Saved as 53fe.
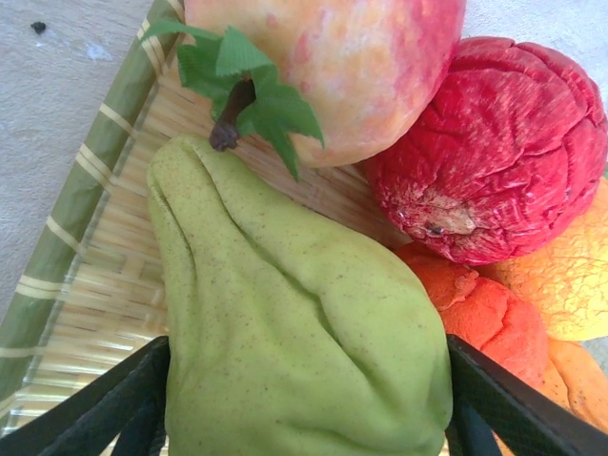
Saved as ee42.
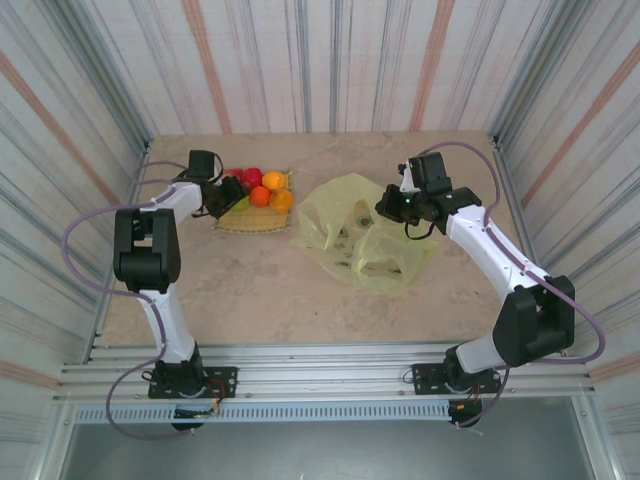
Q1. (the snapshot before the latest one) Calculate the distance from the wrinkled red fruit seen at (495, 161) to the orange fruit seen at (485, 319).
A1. about 4.6 cm

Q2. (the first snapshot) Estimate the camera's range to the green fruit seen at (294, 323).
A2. about 7.2 cm

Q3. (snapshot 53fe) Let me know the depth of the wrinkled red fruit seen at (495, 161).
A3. about 8.4 cm

